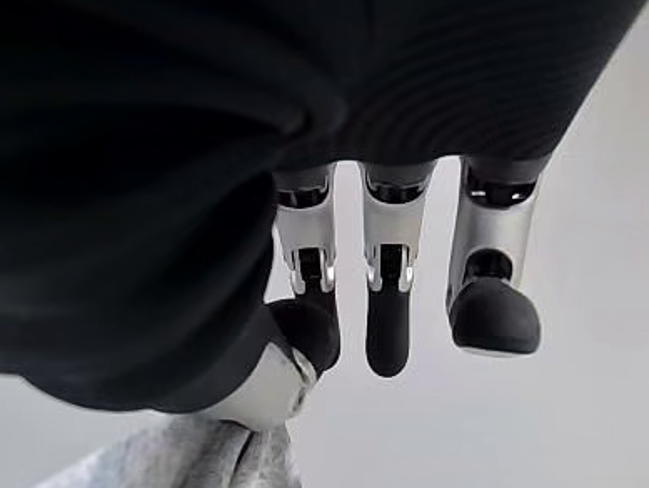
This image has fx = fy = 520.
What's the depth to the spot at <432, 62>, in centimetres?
Its depth is about 7.1 centimetres.
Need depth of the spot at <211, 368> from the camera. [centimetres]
Maybe 8.5 centimetres.
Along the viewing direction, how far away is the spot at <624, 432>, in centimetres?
The depth is 33.8 centimetres.
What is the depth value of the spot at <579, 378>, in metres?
Estimated at 0.360 metres.
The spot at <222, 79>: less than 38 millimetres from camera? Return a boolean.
False
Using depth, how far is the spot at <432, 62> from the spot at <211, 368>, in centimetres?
Somewhere around 5.6 centimetres.
